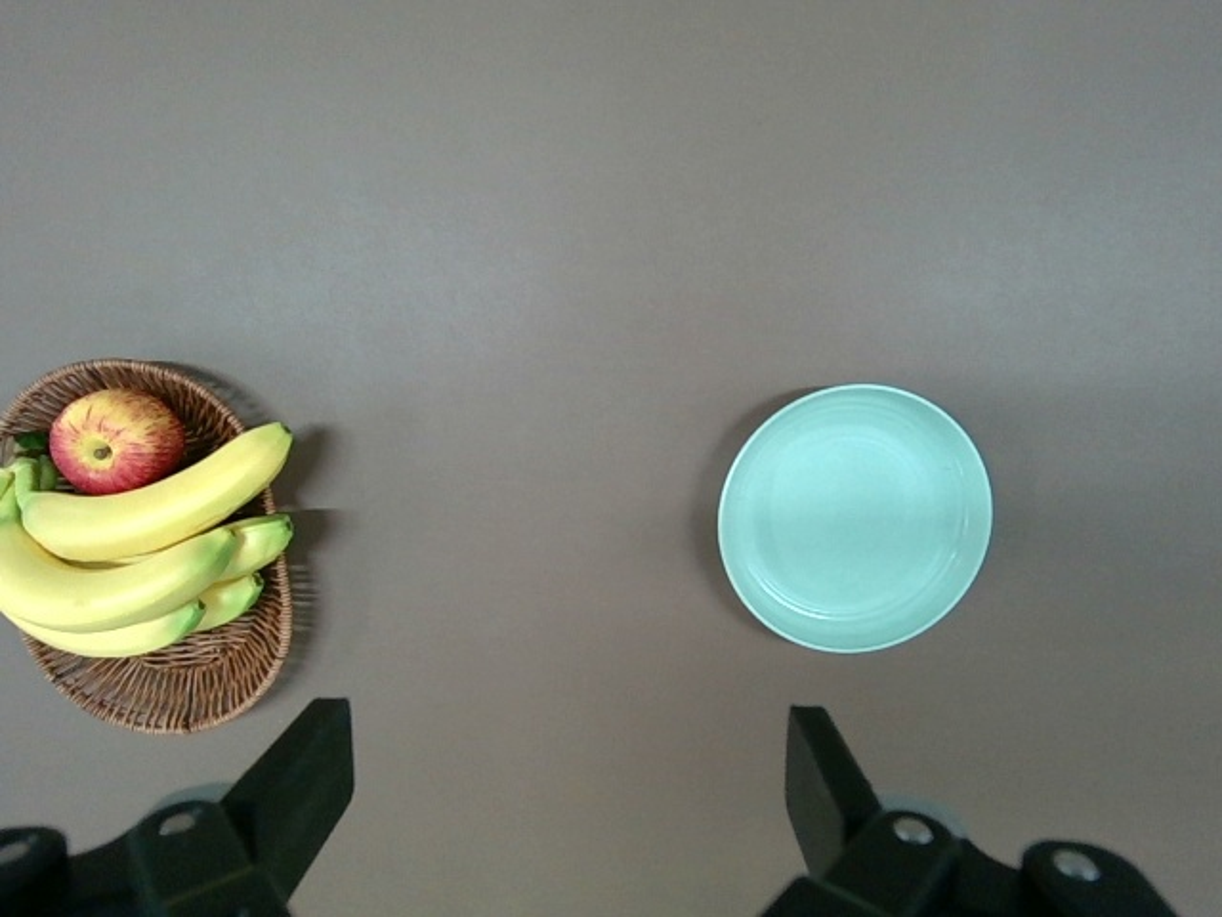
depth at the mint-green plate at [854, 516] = 55.2 centimetres
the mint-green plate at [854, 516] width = 19.7 centimetres
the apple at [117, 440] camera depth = 47.4 centimetres
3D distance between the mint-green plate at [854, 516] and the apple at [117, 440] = 50.9 centimetres
